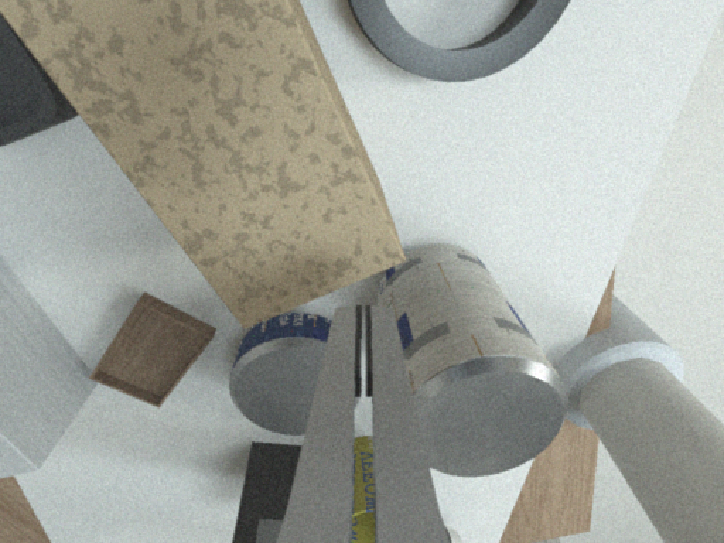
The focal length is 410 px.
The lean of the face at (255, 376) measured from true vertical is 90°.
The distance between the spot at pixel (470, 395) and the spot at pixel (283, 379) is 5 in.
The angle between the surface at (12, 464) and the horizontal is 0°.
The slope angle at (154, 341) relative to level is 0°.
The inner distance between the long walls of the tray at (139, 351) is 2 in.
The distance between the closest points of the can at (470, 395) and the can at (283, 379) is 1 in.
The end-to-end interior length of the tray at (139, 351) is 3 in.
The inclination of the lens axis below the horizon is 60°.
